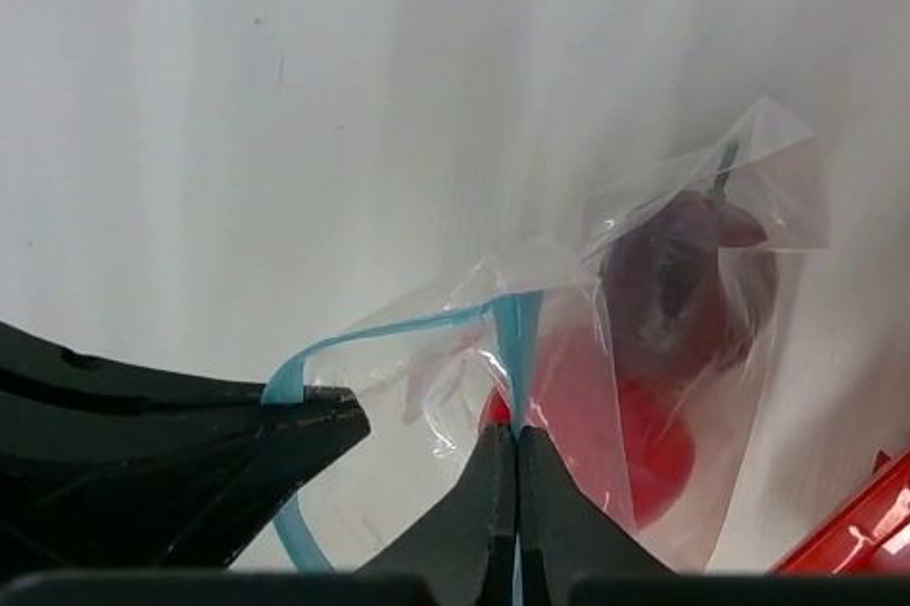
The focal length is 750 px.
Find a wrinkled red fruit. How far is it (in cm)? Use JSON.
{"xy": [692, 303], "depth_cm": 29.7}
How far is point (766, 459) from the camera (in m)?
0.301
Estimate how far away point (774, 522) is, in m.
0.305
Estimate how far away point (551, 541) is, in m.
0.087
